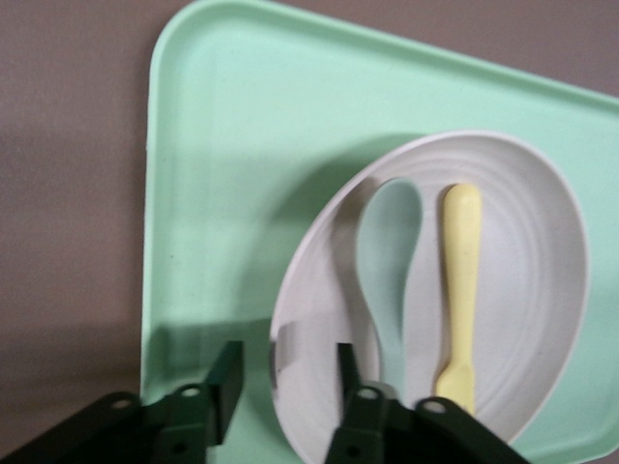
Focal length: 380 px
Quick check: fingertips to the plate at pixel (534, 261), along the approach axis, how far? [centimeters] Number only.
6.3
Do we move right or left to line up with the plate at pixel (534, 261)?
right
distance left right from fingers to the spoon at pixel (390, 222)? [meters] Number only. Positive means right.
0.044
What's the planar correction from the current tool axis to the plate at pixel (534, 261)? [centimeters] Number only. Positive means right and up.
(14.3, 4.2)
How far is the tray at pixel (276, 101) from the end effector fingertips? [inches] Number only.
4.7
